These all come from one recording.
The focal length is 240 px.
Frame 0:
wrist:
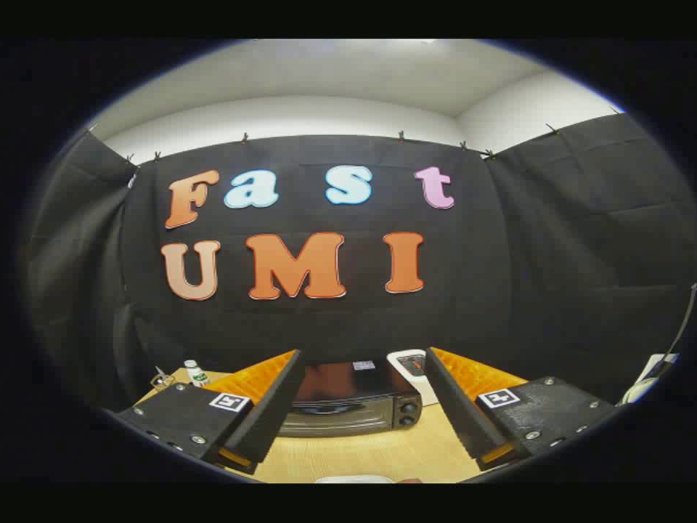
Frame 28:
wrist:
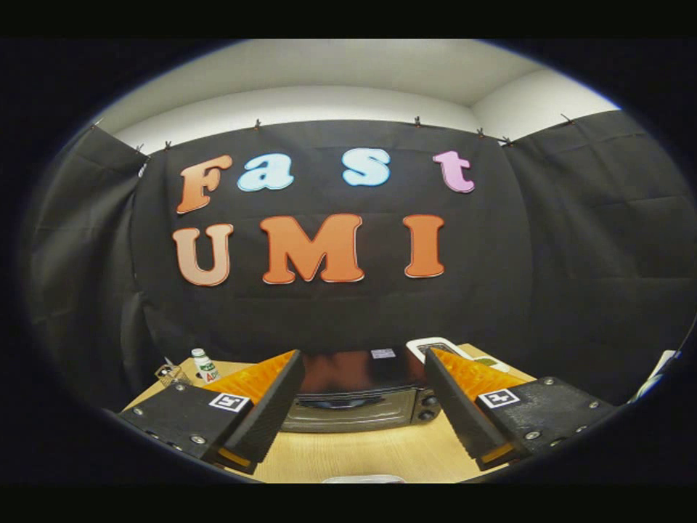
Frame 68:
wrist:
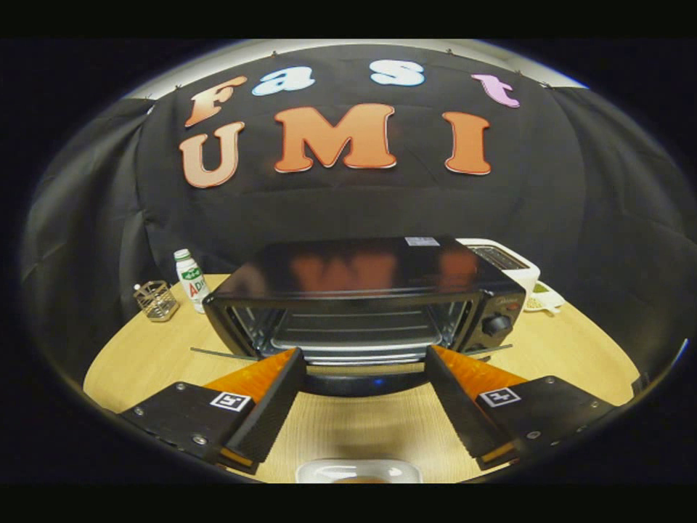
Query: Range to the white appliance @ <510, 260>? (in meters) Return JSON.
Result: {"value_m": 0.386}
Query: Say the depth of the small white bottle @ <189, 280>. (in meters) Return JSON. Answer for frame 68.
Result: {"value_m": 0.463}
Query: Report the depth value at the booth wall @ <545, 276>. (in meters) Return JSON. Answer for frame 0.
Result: {"value_m": 0.811}
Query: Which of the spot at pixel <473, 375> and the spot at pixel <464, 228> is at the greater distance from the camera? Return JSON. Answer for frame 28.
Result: {"value": "spot at pixel <464, 228>"}
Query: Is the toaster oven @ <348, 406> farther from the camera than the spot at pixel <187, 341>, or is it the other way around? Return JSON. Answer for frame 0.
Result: {"value": "spot at pixel <187, 341>"}
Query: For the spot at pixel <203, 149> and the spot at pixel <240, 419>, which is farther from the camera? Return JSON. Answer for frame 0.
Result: {"value": "spot at pixel <203, 149>"}
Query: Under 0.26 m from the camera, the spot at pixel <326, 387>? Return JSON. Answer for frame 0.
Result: {"value": false}
